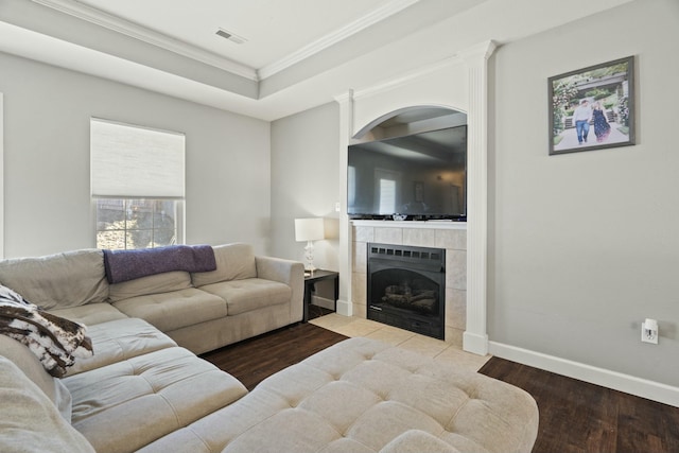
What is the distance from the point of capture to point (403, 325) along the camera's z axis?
3.31 m

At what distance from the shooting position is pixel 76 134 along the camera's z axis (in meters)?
3.18

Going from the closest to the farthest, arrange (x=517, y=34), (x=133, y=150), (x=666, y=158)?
(x=666, y=158) → (x=517, y=34) → (x=133, y=150)

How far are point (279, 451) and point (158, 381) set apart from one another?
76cm

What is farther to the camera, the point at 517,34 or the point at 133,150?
the point at 133,150

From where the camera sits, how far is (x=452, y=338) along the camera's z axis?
9.71 ft

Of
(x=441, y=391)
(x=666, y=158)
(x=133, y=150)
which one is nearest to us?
(x=441, y=391)

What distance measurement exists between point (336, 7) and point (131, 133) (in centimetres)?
250

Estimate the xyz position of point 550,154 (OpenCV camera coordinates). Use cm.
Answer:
(155, -53, 242)

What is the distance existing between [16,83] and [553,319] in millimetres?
4815

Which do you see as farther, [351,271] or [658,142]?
[351,271]

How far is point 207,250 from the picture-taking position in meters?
3.31

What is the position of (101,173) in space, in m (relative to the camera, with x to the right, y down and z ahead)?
(-2.43, -0.54, 3.35)

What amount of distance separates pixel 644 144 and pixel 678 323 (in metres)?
1.11

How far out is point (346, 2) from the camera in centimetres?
258

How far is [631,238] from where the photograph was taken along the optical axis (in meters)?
2.13

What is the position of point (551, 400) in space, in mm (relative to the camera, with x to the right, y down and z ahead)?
(1316, 1082, 2047)

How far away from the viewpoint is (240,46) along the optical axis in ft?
10.6

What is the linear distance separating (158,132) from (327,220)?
2171 mm

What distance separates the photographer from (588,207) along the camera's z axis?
228 cm

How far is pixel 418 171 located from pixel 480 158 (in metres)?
0.59

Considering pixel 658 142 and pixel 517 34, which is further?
pixel 517 34

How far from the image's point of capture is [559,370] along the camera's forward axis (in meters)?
2.39
